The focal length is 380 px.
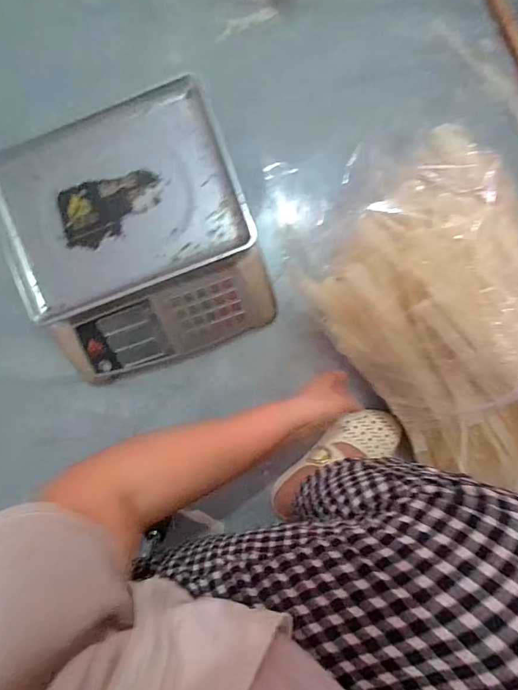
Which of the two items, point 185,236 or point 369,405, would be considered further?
point 369,405

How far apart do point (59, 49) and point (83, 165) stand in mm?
239

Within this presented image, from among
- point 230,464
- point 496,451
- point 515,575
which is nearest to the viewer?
point 515,575

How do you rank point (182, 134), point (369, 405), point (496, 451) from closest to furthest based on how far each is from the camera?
point (496, 451) < point (182, 134) < point (369, 405)

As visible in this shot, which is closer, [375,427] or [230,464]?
[230,464]

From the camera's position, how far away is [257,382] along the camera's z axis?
672 mm

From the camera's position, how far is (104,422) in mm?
676

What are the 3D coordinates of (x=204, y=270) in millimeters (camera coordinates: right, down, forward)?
(-80, -104, 578)

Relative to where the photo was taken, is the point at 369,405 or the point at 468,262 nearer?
the point at 468,262

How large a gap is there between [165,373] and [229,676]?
1.688 ft

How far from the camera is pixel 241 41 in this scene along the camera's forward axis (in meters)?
0.667

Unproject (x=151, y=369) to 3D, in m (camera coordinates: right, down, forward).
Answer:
(-0.181, 0.047, 0.650)

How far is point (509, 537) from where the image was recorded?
8.17 inches

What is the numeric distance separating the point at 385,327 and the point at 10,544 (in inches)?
16.36

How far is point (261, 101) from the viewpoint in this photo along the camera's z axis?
66.7 centimetres

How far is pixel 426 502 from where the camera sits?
24.2 cm

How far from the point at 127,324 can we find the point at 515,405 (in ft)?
1.739

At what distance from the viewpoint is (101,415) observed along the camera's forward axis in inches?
26.43

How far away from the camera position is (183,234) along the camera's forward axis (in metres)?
0.560

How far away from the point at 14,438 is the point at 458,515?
31.04 inches

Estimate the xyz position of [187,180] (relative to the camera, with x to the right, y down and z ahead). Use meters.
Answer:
(-0.098, -0.221, 0.559)

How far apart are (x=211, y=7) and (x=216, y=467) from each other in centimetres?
70.4

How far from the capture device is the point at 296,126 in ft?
2.189
